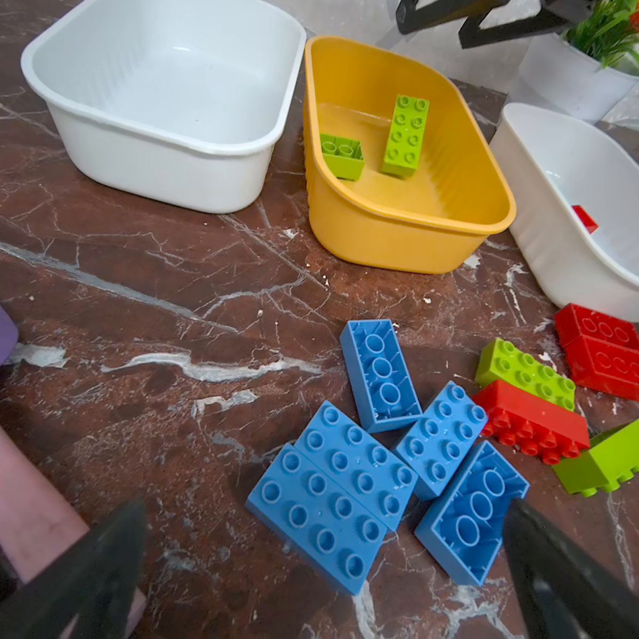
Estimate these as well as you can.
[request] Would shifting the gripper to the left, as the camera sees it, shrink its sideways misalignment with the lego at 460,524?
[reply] No
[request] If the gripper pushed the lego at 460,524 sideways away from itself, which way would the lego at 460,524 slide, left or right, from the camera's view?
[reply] Right
